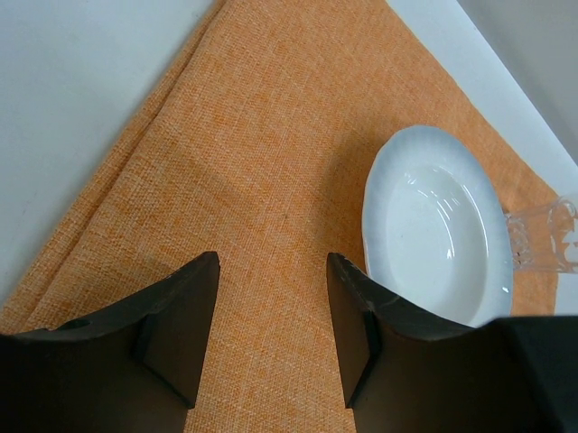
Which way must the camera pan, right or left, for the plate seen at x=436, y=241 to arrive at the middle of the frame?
right
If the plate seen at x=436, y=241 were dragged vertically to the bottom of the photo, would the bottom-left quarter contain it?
no
